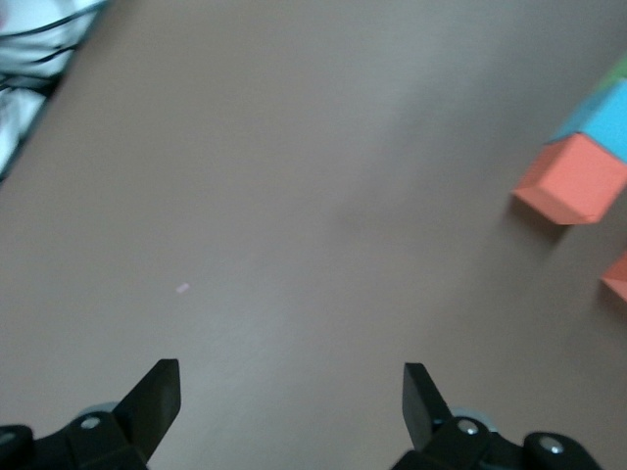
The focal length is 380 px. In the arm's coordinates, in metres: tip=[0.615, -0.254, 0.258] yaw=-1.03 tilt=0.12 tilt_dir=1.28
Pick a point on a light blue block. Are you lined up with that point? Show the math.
Light blue block: pixel (600, 117)
Where the gripper would land: (327, 294)
Gap right in the image ≈ 0.258 m
Gap up in the image ≈ 0.172 m
Image right, in the arm's axes = (cos(yaw), sin(yaw)) = (cos(-1.03), sin(-1.03)) = (0.515, -0.857)
Image up, in the arm's axes = (-sin(yaw), cos(yaw)) = (0.857, 0.515)
Move = gap right · image right + gap up · image up = 0.258 · (0.515, -0.857) + 0.172 · (0.857, 0.515) = (0.280, -0.133) m
Goal = tip + move = (0.615, -0.254) + (0.280, -0.133) = (0.895, -0.387) m
Distance to move = √(0.280² + (-0.133)²) = 0.310 m
Lined up (within 0.02 m)? 0.310 ≥ 0.02, so no
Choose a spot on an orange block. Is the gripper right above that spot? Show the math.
Orange block: pixel (573, 181)
Where the gripper would land: (327, 294)
Gap right in the image ≈ 0.233 m
Gap up in the image ≈ 0.112 m
Image right, in the arm's axes = (cos(yaw), sin(yaw)) = (cos(-1.03), sin(-1.03)) = (0.515, -0.857)
Image up, in the arm's axes = (-sin(yaw), cos(yaw)) = (0.857, 0.515)
Move = gap right · image right + gap up · image up = 0.233 · (0.515, -0.857) + 0.112 · (0.857, 0.515) = (0.216, -0.142) m
Goal = tip + move = (0.615, -0.254) + (0.216, -0.142) = (0.831, -0.396) m
Distance to move = √(0.216² + (-0.142)²) = 0.258 m
Lined up (within 0.02 m)? 0.258 ≥ 0.02, so no
